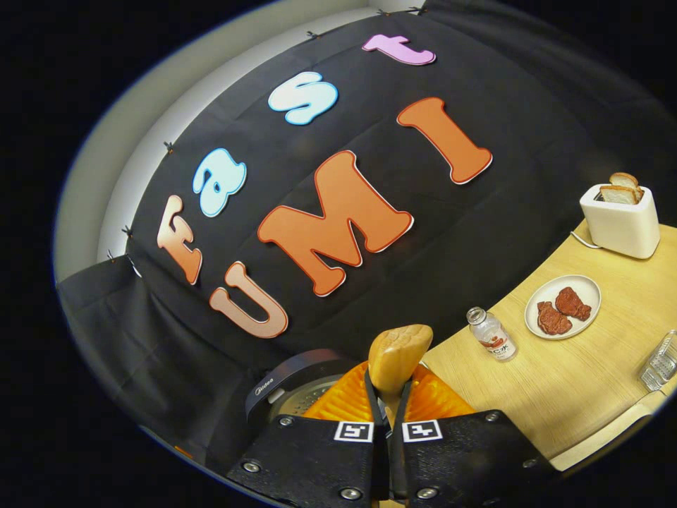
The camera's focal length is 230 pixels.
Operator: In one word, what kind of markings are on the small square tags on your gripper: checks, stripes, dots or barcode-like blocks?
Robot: Blocks
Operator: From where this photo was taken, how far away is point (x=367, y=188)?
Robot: approximately 56.9 cm
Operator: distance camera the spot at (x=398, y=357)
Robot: approximately 9.7 cm
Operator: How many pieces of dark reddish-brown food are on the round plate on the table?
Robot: There are two pieces on the plate.
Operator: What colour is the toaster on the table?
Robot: The toaster is white.
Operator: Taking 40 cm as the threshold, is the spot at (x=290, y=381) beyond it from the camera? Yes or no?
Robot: no
